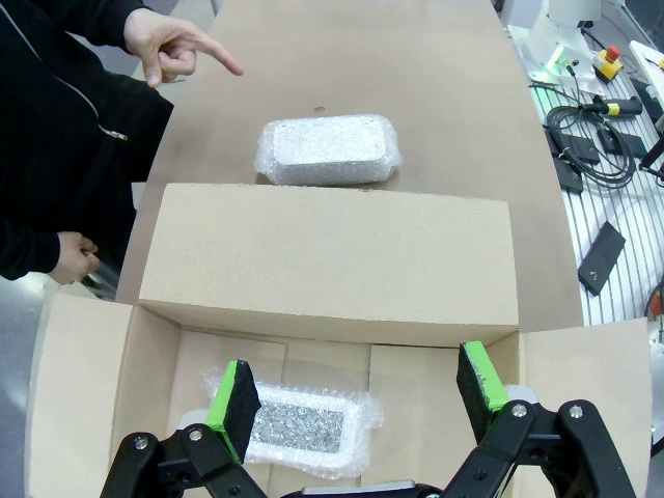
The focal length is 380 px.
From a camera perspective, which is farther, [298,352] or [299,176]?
[299,176]

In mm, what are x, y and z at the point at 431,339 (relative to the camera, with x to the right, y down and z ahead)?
(97, 84, 351)

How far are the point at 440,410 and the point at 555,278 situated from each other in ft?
0.734

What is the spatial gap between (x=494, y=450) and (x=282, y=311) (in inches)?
9.45

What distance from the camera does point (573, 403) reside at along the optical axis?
0.088 m

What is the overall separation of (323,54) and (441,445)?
60.0cm

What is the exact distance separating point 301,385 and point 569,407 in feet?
1.057

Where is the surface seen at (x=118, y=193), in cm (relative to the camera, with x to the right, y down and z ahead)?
(-41.7, -11.8, 64.9)

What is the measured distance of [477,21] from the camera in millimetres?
623

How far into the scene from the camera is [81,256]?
54.7 cm

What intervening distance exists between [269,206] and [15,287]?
1.954m

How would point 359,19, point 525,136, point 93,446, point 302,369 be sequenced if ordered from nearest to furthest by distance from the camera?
point 93,446 → point 302,369 → point 525,136 → point 359,19

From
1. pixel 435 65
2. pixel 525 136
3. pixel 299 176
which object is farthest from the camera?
pixel 435 65

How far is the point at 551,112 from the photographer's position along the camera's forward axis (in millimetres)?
700

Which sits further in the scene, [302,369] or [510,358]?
[302,369]

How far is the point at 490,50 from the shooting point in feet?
1.916

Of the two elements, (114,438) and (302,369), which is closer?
(114,438)

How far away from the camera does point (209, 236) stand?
33.0 cm

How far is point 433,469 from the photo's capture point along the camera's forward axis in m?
0.338

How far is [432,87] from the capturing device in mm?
541

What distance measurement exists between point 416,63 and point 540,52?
445mm

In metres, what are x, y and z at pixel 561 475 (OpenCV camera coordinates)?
(0.068, 0.065, 0.081)

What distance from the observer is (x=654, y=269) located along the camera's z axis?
0.558 m
